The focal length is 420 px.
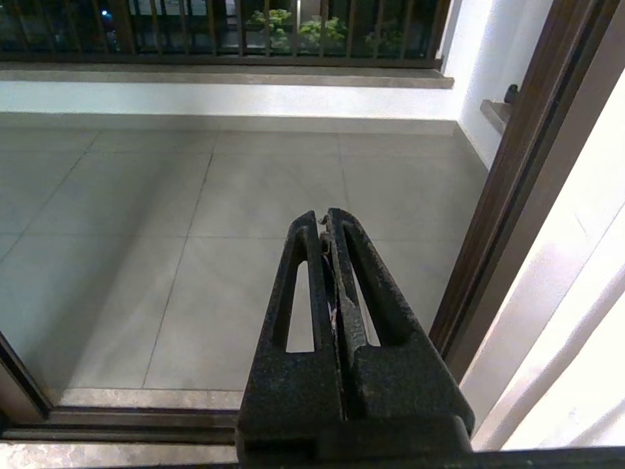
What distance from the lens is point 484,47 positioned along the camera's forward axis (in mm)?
1786

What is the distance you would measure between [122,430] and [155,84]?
1.555m

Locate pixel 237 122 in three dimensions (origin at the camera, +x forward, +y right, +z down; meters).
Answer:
(1.865, -0.343, -0.507)

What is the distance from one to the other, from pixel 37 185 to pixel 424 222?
1.470 m

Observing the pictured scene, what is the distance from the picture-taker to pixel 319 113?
2007 millimetres

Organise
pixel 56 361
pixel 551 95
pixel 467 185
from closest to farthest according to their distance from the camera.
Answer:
pixel 551 95, pixel 56 361, pixel 467 185

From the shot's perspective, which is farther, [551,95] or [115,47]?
[115,47]

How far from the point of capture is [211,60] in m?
2.007

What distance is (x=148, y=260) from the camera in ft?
4.328

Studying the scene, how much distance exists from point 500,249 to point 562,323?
0.147 meters

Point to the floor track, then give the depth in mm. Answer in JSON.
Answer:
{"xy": [133, 423], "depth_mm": 982}

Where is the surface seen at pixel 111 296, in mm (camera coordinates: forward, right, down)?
(1223, -609, 187)

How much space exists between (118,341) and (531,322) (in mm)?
1012

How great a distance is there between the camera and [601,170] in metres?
0.534

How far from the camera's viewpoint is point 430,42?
6.502 ft

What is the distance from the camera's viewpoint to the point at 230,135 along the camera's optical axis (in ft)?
5.909

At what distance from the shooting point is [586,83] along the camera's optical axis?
0.498 meters

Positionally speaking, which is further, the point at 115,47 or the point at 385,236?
the point at 115,47
